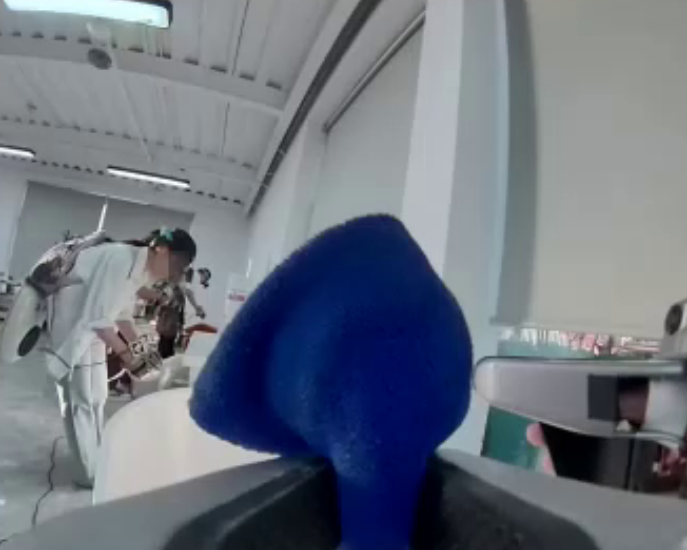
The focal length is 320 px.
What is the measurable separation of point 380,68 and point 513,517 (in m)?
2.196

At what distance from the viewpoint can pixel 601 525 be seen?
0.042 m

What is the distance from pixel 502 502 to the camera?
0.060m

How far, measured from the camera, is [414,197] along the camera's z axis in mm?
800

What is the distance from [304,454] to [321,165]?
8.280 feet

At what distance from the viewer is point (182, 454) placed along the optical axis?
975 mm

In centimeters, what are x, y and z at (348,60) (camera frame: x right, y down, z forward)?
(1.3, -136.4, 183.1)

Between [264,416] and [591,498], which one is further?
[264,416]

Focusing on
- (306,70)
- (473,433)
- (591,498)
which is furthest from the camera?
(306,70)

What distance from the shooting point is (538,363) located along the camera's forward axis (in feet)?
0.470

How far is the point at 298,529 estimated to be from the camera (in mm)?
75

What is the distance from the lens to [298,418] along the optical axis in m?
0.095

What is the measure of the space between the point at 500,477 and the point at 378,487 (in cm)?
3.8

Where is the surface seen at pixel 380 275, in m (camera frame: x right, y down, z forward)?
(0.011, 0.000, 0.097)

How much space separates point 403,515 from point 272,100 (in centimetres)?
287.2

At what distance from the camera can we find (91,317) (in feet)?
4.151

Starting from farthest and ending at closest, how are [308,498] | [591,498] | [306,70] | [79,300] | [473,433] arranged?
[306,70], [79,300], [473,433], [308,498], [591,498]

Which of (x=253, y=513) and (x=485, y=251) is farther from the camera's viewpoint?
(x=485, y=251)

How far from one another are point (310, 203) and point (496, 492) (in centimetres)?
240.8

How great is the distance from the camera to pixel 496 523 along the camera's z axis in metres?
0.058

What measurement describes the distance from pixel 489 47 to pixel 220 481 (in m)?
1.084

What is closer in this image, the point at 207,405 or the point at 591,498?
the point at 591,498

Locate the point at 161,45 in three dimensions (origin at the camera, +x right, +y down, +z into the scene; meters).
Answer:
(-1.368, -1.713, 1.957)
